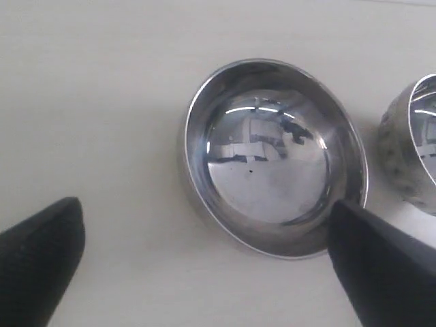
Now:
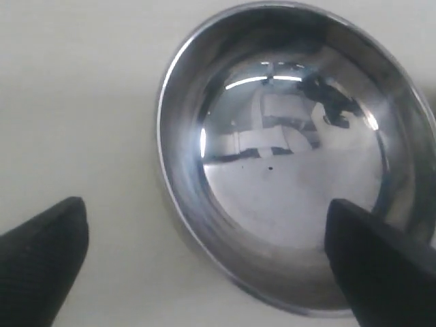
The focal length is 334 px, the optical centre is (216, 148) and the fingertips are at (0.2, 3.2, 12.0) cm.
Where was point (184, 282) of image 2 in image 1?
[190, 243]
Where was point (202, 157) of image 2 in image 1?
[208, 158]
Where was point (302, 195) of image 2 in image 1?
[272, 189]
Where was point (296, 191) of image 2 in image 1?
[269, 186]
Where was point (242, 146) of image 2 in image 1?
[235, 153]
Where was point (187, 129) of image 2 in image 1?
[198, 138]
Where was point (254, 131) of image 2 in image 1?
[243, 144]
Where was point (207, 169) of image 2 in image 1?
[210, 167]
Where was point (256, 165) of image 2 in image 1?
[241, 168]
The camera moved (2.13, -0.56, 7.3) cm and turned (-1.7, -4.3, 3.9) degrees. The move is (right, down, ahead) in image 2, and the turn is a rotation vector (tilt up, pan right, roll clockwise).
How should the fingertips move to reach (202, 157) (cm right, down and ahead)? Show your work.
Match in image 1: (208, 158)
Lens distortion: small
Without the rotation = (208, 158) rotated by (1.7, 4.3, -3.9) degrees = (233, 148)
Disparity in x = 233 - 202 = 31 px
Pixels from centre = 233 - 216 = 17 px
Depth = (focal length * move right - pixels from centre * move ahead) / disparity = (334 * 2.13 - 17 * 7.3) / 31 = (711.42 - 124.1) / 31 = 587.32 / 31 = 18.9 cm
Right of the camera = (x - centre x) * depth / focal length = (202 - 216) * 18.9 / 334 = -0.8 cm
Down from the camera = (y - centre y) * depth / focal length = (157 - 148) * 18.9 / 334 = 0.5 cm
From the fingertips = (right, down, depth) - fingertips = (-0.8, 0.5, 18.9) - (0.2, 3.2, 12.0) = (-1.0, -2.7, 6.9) cm
Is that point where the fingertips would close? no
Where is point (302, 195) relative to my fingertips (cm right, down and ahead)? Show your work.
Match in image 1: (272, 189)
Lens distortion: small
Without the rotation = (272, 189) rotated by (1.7, 4.3, -3.9) degrees = (300, 175)
Disparity in y = 175 - 195 = -20 px
Pixels from centre = 175 - 148 = 27 px
Depth = (focal length * move down - pixels from centre * move ahead) / disparity = (334 * (-0.56) - 27 * 7.3) / (-20) = (-187.04 - 197.1) / (-20) = -384.14 / (-20) = 19.2 cm
Right of the camera = (x - centre x) * depth / focal length = (302 - 216) * 19.2 / 334 = 4.9 cm
Down from the camera = (y - centre y) * depth / focal length = (195 - 148) * 19.2 / 334 = 2.7 cm
From the fingertips = (right, down, depth) - fingertips = (4.9, 2.7, 19.2) - (0.2, 3.2, 12.0) = (4.7, -0.5, 7.2) cm
Is that point where the fingertips would close? no
